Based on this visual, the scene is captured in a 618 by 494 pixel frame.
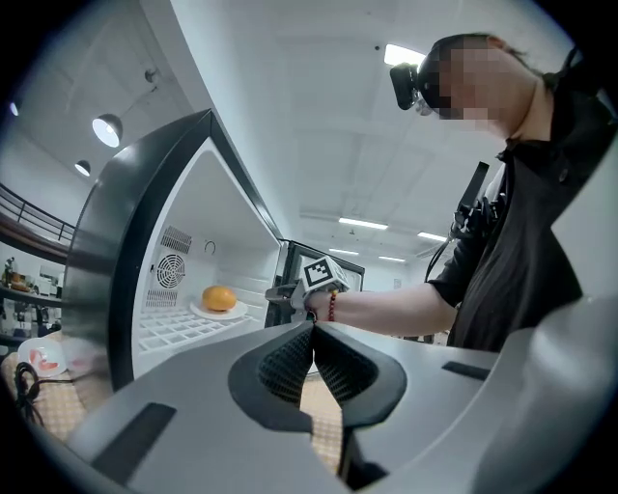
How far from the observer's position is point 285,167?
254.4 centimetres

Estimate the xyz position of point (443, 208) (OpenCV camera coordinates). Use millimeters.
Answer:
(3632, -1065, 3101)

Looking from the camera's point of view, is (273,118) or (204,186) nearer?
(204,186)

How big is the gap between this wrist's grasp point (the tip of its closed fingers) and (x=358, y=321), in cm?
17.0

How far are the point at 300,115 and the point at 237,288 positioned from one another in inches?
107.49

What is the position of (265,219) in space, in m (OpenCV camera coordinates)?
(-0.098, -0.061, 0.302)

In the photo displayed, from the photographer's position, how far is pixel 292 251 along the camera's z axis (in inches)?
18.27

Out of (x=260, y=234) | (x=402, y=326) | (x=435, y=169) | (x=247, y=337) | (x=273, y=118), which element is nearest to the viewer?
(x=247, y=337)

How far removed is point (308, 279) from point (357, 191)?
3.55m

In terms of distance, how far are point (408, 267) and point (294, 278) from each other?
23.685ft

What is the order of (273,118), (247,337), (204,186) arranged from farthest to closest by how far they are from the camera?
1. (273,118)
2. (204,186)
3. (247,337)

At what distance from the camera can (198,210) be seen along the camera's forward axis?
9.27 inches

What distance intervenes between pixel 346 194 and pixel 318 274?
3.59 metres

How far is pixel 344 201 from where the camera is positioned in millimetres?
3696

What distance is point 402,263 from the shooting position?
6.07m

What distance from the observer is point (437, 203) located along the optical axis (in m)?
2.99

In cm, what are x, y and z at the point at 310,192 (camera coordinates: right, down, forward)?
(-0.9, -141.9, 359.5)

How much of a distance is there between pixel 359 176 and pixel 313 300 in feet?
10.83

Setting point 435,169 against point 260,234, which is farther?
point 435,169

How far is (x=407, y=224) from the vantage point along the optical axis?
4041 millimetres

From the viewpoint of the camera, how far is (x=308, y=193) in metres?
3.62

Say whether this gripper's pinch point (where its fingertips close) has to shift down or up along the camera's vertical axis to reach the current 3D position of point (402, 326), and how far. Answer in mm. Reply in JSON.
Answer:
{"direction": "down", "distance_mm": 92}

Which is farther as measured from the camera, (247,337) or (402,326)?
(402,326)

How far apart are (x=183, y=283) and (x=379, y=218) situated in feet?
14.89

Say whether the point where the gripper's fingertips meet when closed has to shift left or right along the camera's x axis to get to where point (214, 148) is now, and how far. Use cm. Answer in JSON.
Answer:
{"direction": "left", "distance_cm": 11.3}

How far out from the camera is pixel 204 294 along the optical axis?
1.028 feet

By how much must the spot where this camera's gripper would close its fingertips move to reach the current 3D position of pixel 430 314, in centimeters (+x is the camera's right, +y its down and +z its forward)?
(21.3, 7.0, 10.2)
